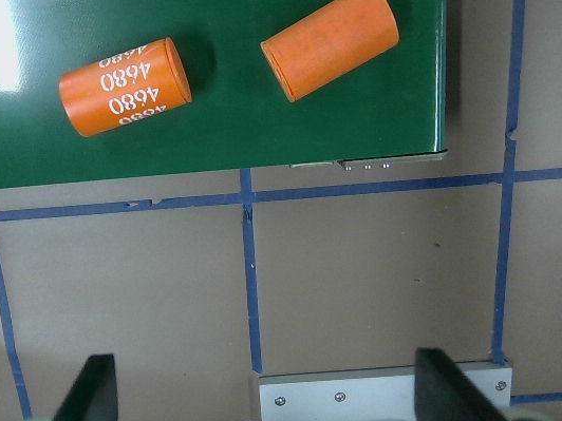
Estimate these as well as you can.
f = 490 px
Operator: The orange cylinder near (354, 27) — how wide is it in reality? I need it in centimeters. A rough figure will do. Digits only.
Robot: 5
